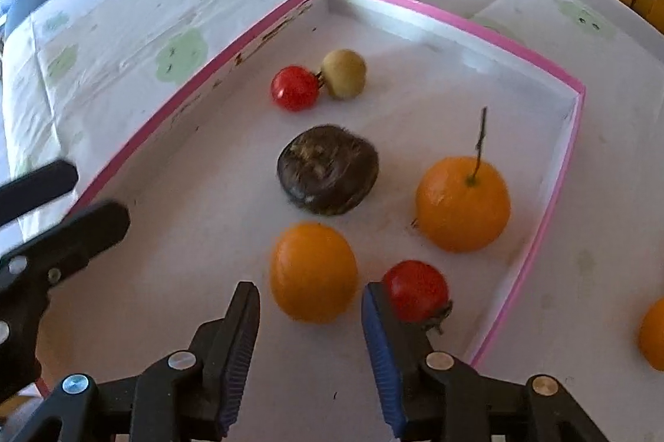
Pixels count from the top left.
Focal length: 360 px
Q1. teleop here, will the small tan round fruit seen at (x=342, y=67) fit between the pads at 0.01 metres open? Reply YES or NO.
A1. NO

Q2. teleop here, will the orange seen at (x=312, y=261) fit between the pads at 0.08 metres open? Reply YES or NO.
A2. YES

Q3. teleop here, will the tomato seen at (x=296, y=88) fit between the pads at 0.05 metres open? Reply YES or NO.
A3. YES

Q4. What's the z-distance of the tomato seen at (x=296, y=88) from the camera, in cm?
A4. 18.4

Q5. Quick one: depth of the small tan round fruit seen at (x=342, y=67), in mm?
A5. 183

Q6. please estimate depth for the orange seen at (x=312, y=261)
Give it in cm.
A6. 12.8

